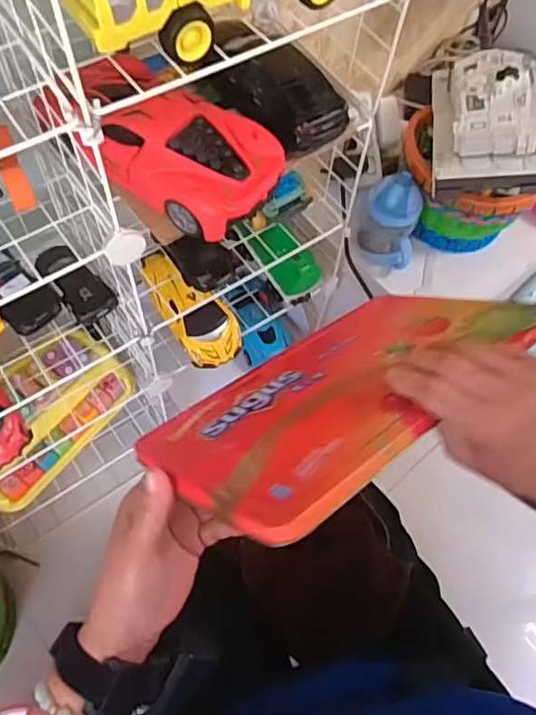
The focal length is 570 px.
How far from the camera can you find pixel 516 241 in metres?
0.867

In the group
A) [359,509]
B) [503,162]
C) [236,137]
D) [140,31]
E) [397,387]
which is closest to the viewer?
[397,387]

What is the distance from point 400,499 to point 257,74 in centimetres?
74.3

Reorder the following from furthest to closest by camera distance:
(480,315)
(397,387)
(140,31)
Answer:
(480,315)
(140,31)
(397,387)

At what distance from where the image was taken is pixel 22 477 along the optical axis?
813 millimetres

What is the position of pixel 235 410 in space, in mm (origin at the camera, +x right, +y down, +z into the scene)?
(-23, 37, 407)

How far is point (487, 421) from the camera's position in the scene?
12.37 inches

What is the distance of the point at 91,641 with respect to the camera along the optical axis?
1.173 feet

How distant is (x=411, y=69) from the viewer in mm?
1027

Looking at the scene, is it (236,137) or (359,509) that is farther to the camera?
(359,509)

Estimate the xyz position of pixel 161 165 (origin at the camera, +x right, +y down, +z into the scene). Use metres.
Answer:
(-0.090, -0.163, 0.485)

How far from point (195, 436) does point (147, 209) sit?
0.231 metres

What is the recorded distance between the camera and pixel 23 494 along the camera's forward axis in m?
0.819

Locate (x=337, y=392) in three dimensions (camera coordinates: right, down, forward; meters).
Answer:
(0.046, 0.023, 0.382)

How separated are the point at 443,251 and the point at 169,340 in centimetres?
42.2

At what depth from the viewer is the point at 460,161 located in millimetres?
678

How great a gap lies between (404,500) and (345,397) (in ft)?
2.299

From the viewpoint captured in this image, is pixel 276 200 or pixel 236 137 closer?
pixel 236 137

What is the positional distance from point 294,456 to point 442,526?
73.6 centimetres

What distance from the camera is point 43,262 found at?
0.680 m

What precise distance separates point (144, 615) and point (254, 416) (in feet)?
0.463

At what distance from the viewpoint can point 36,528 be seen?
961 millimetres

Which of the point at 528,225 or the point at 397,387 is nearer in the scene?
the point at 397,387
